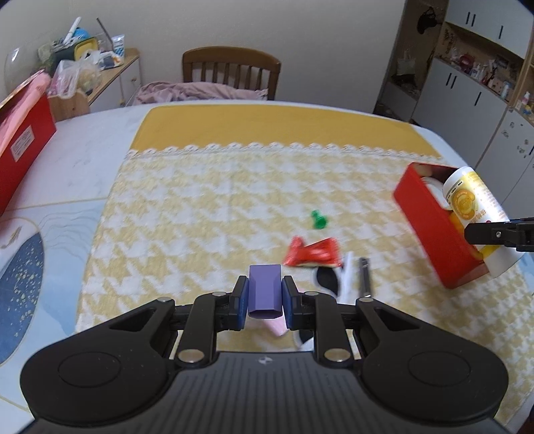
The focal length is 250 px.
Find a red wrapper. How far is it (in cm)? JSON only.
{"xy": [312, 255], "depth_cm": 25.2}
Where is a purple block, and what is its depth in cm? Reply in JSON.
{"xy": [264, 290], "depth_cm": 15.1}
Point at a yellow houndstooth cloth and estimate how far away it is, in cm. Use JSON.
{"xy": [214, 207], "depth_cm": 30.4}
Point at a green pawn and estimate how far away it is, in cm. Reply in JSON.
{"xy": [319, 220], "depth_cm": 29.4}
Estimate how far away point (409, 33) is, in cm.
197.8
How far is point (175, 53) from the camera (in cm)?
89.2
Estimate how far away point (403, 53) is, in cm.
218.7
